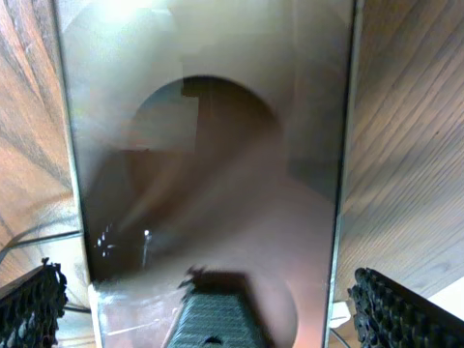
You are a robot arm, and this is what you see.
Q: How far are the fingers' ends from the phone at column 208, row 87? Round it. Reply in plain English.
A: Straight-line range from the fingertips to the phone at column 208, row 87: 0.06 meters.
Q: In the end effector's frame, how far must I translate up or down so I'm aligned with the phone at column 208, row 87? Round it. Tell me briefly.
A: You'd move 0.06 meters up.
